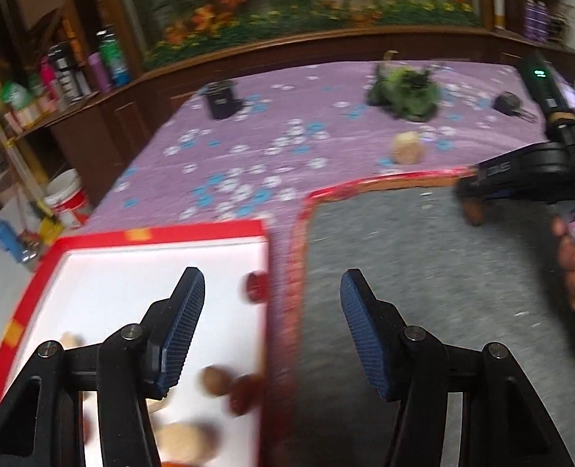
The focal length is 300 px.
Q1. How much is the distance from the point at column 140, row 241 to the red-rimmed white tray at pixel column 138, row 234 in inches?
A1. 0.3 in

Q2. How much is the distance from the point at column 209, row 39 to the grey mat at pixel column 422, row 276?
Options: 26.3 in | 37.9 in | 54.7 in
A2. 54.7 in

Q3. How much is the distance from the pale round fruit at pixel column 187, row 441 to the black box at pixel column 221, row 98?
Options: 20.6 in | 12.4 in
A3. 20.6 in

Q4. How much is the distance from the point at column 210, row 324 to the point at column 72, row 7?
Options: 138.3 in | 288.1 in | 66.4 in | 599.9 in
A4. 66.4 in

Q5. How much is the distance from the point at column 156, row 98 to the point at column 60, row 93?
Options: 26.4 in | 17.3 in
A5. 26.4 in

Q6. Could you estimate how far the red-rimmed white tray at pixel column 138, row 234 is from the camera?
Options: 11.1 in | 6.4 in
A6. 11.1 in

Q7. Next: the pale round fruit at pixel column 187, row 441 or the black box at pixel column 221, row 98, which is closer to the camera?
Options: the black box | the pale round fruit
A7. the pale round fruit

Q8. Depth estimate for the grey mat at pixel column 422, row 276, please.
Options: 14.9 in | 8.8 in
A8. 8.8 in

